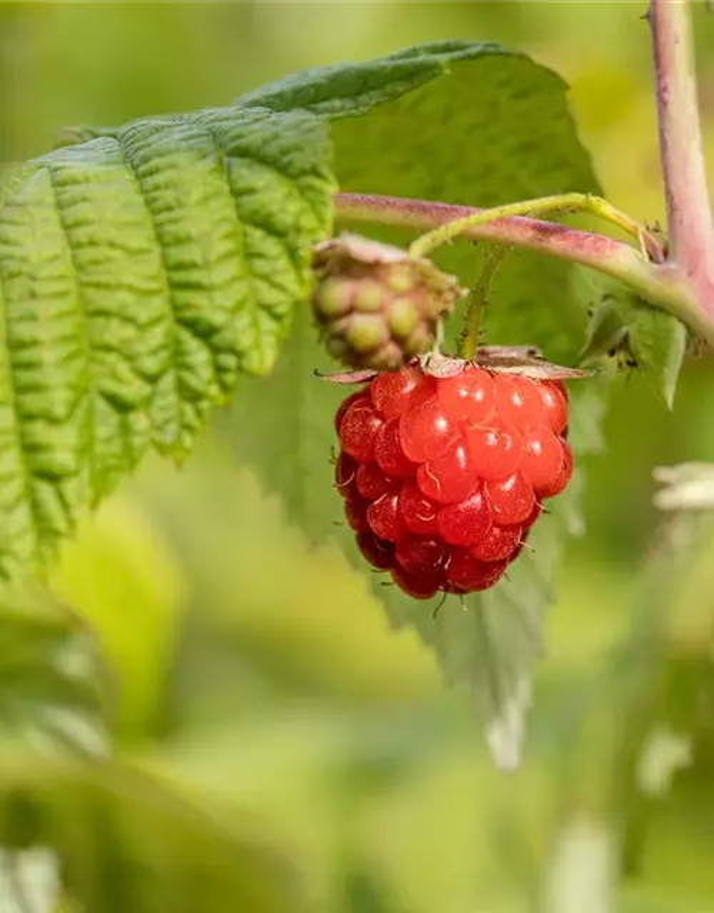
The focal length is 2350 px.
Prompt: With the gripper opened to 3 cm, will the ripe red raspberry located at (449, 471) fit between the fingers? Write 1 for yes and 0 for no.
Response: 1

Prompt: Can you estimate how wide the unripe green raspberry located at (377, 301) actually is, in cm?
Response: 1.0 cm.

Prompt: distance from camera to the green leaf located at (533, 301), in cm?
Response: 24.2 cm.

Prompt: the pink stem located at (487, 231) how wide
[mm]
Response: 3 mm.

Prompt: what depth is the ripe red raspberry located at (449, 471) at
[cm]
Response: 20.2 cm.

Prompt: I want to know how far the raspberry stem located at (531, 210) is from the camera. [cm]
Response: 18.8 cm.

